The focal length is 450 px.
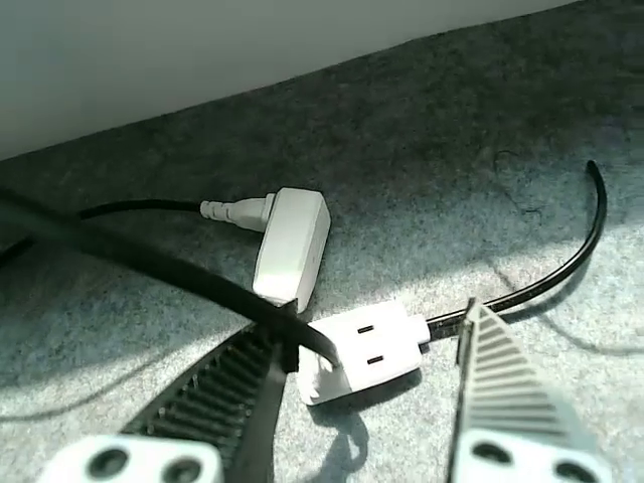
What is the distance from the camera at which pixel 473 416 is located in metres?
0.083

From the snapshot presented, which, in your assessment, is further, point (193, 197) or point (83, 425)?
point (193, 197)

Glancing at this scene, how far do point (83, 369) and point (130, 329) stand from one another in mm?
26

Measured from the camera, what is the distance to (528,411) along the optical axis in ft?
0.279

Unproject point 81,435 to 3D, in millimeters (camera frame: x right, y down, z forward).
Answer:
(-103, 82, 194)

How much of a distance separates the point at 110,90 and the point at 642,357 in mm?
271

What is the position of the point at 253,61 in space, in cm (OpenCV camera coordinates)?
(-3.6, -9.4, 23.8)

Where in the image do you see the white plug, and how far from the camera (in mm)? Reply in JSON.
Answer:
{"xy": [291, 246], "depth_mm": 185}

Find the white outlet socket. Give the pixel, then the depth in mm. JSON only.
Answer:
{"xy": [365, 346], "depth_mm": 180}

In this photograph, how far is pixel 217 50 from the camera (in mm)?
227

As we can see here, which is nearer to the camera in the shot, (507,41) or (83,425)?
(83,425)

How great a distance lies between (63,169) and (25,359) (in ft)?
0.333

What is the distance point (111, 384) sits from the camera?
201 mm

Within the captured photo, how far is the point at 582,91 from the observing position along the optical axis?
0.229 m

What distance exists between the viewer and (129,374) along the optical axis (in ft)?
0.662

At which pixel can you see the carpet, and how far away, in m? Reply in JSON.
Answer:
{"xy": [473, 150], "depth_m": 0.223}

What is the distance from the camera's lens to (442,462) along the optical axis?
6.90 inches

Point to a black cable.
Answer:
(152,265)

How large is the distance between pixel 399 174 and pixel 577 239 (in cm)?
8.4

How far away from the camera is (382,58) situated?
0.250 meters
